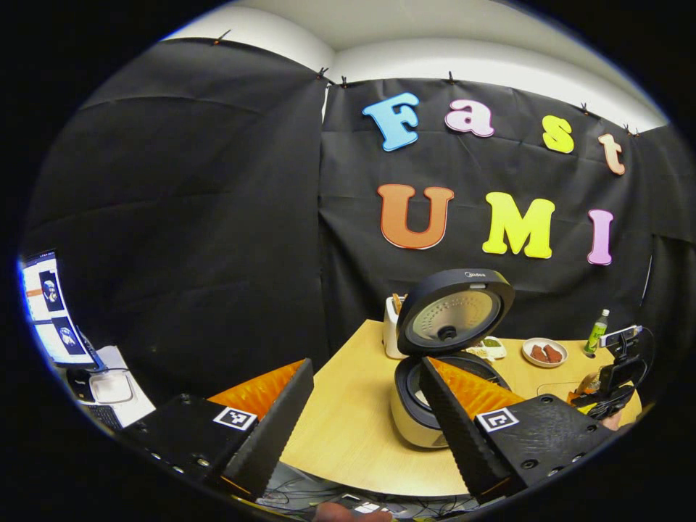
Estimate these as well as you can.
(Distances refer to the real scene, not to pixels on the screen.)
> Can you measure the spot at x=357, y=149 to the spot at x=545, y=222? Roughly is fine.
0.93 m
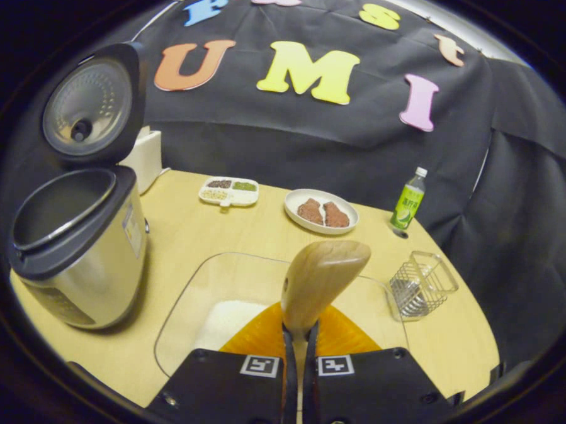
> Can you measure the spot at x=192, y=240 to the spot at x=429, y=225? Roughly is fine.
1.00 m
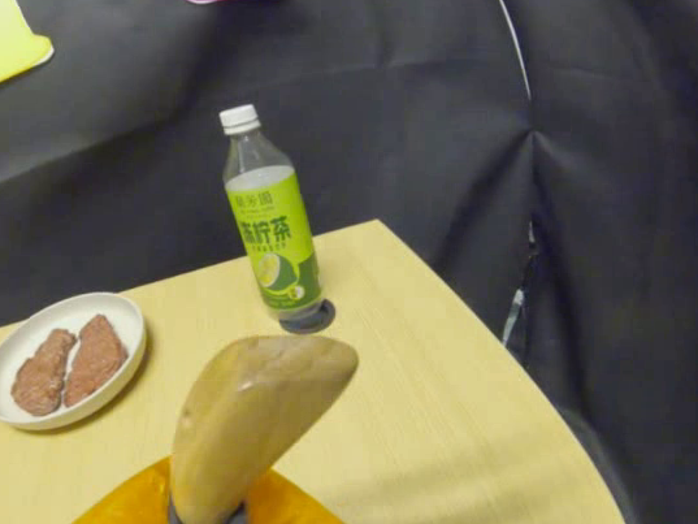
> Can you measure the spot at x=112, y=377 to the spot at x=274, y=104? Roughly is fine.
0.48 m
